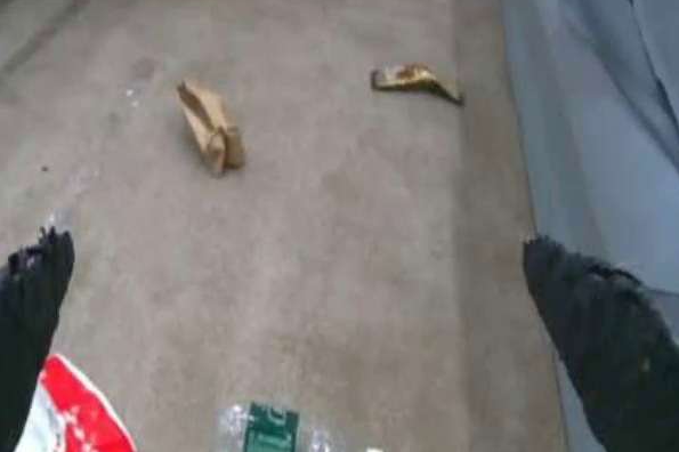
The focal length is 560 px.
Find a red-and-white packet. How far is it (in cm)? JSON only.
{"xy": [73, 437], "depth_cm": 59.9}
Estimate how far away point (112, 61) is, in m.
1.255
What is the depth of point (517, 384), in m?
0.706
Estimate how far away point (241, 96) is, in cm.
117.2
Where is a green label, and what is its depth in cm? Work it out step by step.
Position in the image: (272, 428)
Edges: (245, 442), (296, 449)
Span in the image = sqrt((296 - 245)**2 + (449 - 442)**2) = 51 px
Physical span ~ 5.3 cm
Depth = focal length * physical span / span in the image = 560 * 5.3 / 51 = 58.2 cm
